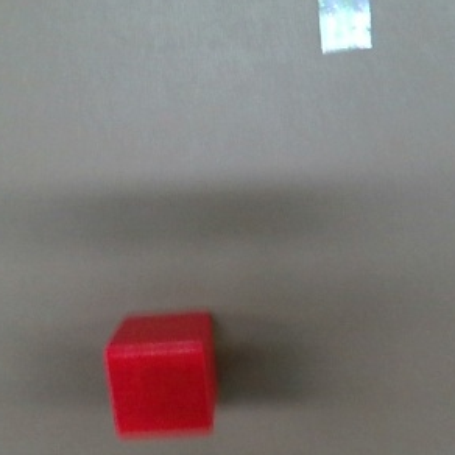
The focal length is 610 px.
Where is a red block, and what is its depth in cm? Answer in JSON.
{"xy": [159, 354], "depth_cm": 28.1}
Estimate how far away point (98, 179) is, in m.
0.31
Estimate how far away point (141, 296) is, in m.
0.33
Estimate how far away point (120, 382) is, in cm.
28.5
